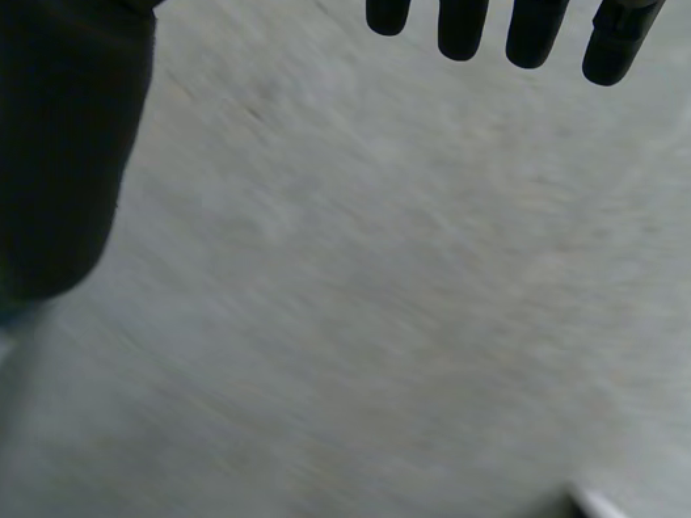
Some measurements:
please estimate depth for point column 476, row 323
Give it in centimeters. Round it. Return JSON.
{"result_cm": 80}
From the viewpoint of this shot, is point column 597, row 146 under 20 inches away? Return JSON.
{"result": false}
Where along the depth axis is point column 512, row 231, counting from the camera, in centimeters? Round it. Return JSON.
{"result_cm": 75}
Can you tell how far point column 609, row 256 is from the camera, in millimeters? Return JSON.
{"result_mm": 807}
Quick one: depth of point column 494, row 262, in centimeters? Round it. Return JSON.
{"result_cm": 76}
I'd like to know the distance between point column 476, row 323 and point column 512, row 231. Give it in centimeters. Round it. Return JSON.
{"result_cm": 16}
